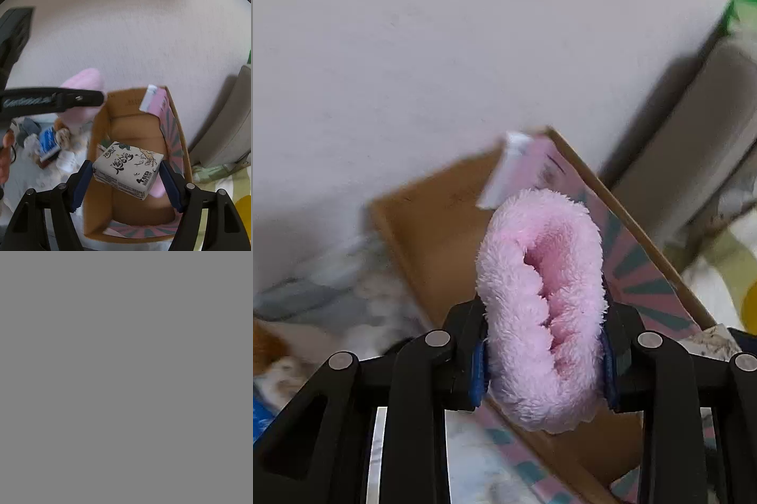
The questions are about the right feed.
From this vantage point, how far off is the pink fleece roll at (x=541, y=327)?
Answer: 9.0 centimetres
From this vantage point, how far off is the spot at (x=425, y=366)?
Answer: 7.5 centimetres
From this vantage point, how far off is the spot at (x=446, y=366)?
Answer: 8.0 centimetres
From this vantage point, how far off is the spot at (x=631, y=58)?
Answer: 25.5 centimetres
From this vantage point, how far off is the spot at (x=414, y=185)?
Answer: 25.9 centimetres
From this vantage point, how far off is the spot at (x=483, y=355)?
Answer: 8.9 centimetres
